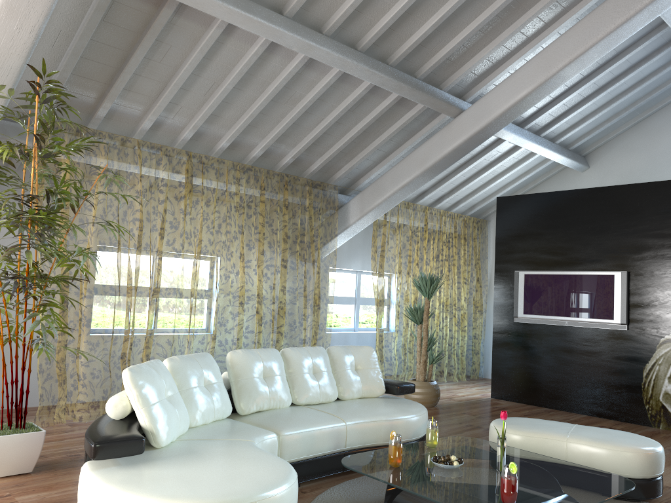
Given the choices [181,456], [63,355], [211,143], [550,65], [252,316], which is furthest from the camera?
[63,355]

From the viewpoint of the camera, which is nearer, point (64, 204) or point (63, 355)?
point (64, 204)

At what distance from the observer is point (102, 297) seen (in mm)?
9229

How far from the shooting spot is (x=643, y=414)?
614 cm

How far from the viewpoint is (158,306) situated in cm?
1036

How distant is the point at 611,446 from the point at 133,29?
4498mm

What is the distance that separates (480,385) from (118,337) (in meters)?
6.01

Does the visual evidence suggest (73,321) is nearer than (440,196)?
No

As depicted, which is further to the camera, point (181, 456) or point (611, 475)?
point (611, 475)

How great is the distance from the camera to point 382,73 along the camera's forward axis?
5.35 m

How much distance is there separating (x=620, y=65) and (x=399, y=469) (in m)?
5.76

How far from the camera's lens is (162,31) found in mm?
4560

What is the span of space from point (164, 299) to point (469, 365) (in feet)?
29.5

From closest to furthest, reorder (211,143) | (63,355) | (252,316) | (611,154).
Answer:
(211,143) < (611,154) < (252,316) < (63,355)

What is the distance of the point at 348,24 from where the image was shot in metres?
5.02

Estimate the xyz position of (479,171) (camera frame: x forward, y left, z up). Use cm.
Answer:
(820, -204, 113)

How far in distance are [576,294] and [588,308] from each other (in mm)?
215

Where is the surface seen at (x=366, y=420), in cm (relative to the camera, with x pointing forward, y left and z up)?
(403, -22, -117)

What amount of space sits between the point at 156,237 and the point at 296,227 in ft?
9.52

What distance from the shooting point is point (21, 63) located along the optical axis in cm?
377

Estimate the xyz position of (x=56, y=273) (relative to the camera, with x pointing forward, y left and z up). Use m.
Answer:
(9.94, 4.78, -0.38)

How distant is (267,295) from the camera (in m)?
11.5

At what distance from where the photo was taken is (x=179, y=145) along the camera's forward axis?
5.79 meters
